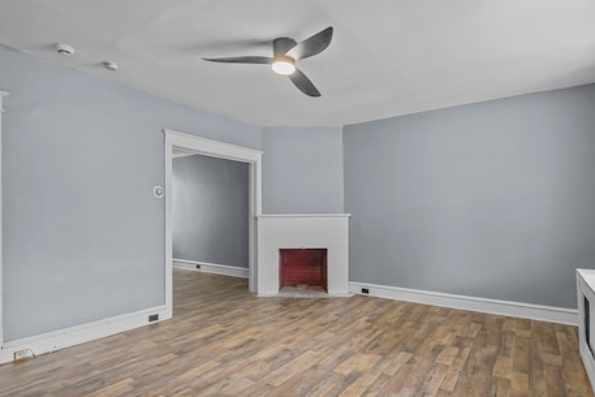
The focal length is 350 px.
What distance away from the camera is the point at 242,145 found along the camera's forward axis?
5095mm

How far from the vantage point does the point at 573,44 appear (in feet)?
9.30

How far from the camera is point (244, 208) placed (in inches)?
259

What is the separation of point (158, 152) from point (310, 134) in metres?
2.34

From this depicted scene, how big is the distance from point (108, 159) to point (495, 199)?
14.2 feet

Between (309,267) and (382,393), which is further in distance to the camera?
(309,267)

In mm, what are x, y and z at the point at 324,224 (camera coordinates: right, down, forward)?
(405, 399, 5115)

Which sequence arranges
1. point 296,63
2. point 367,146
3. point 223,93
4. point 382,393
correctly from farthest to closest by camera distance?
point 367,146 → point 223,93 → point 296,63 → point 382,393

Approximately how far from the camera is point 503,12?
94.5 inches

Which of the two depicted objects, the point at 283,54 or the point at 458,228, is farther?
the point at 458,228

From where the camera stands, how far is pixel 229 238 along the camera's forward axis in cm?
671

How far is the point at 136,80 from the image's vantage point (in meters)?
3.56

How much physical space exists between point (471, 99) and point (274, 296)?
11.9ft

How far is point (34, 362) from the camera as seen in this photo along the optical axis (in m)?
2.74

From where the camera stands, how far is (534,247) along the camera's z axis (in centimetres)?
389

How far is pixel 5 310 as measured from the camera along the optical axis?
276 centimetres

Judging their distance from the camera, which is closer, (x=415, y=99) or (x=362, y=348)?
(x=362, y=348)

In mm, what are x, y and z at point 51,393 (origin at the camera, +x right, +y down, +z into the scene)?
(-1655, 1317, 2247)

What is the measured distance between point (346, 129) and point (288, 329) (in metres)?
3.13

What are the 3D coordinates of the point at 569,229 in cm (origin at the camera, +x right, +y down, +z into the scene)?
(293, 35, 372)

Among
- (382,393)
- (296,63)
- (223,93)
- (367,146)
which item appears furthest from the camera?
(367,146)

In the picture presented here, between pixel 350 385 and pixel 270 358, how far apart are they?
0.76m

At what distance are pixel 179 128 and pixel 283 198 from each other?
6.07ft
